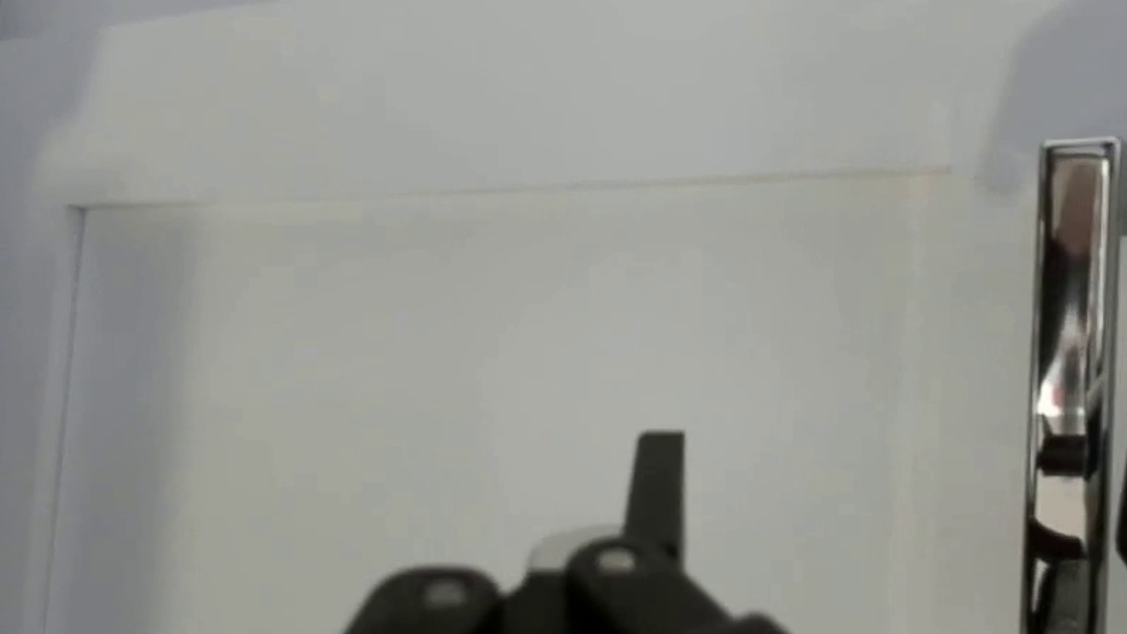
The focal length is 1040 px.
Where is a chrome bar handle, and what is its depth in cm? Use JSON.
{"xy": [1073, 327], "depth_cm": 17.9}
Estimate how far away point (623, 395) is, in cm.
24.6
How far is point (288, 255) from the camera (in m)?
0.29
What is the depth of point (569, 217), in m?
0.26
